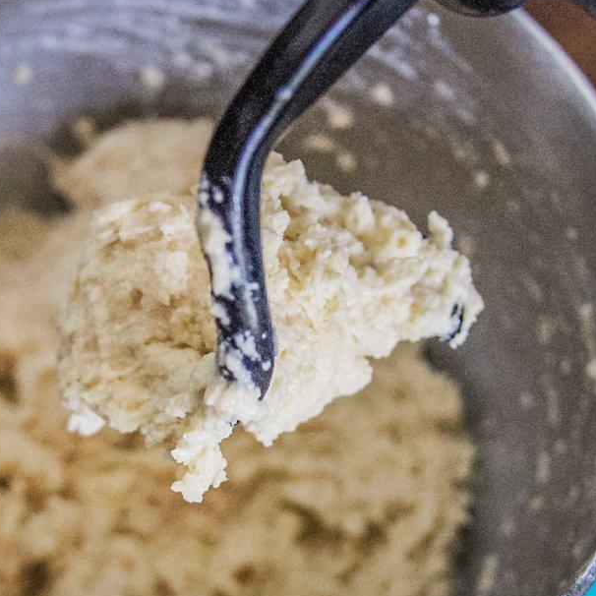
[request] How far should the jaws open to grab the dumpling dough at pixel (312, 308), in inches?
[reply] Around 3.1 inches across.
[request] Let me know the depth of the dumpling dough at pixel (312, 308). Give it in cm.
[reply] About 23.9 centimeters from the camera.
